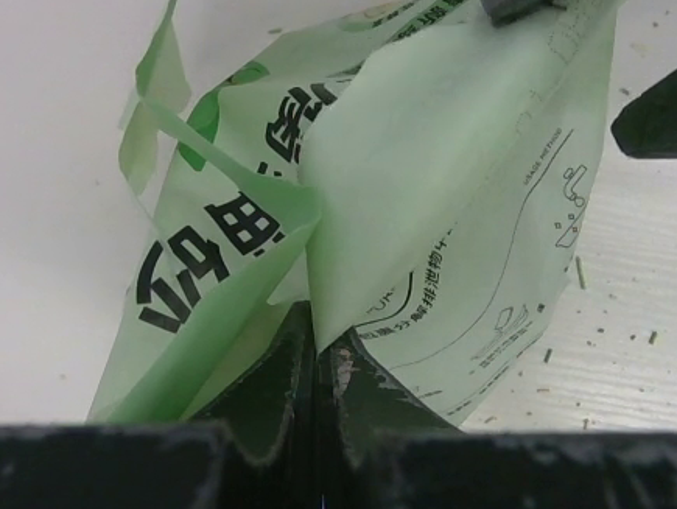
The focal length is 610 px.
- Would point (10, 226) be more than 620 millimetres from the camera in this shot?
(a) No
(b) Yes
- a
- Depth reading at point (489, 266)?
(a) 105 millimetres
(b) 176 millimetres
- b
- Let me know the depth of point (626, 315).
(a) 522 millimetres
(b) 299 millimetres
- b
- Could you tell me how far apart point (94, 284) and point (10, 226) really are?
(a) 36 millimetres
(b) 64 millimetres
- b
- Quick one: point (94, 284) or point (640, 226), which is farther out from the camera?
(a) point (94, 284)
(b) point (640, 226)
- a
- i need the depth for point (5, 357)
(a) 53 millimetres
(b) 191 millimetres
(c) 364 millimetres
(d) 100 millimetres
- c
